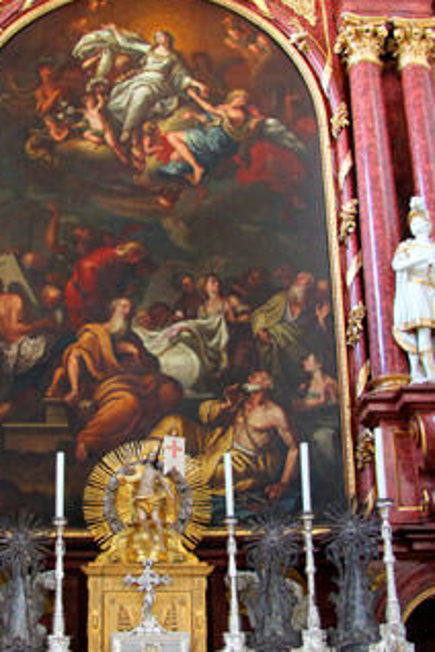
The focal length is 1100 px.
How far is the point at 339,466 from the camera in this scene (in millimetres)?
9006

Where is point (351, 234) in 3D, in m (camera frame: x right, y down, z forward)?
(1.18, -0.81, 9.81)

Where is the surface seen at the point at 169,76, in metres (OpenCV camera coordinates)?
(-0.46, -2.36, 10.41)

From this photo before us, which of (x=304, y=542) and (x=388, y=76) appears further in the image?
(x=388, y=76)

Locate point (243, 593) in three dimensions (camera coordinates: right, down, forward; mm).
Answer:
(188, 1976, 8151)

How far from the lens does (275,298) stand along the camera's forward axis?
9.59 metres

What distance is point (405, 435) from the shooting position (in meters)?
8.70

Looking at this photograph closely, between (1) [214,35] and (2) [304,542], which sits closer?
(2) [304,542]

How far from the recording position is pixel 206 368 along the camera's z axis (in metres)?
9.25

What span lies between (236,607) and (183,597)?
434 mm

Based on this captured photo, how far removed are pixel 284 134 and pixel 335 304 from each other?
1.79m

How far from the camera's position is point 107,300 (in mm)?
9460

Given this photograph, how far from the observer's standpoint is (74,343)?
9.26 meters

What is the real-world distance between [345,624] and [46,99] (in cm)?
553

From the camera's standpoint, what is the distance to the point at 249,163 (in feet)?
33.2

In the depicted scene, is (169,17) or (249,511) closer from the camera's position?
(249,511)

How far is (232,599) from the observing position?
7.36 metres

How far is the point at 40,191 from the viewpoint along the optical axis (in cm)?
987

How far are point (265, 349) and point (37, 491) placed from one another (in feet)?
7.36

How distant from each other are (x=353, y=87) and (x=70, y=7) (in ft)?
9.42

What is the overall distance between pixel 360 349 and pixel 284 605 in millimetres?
2493
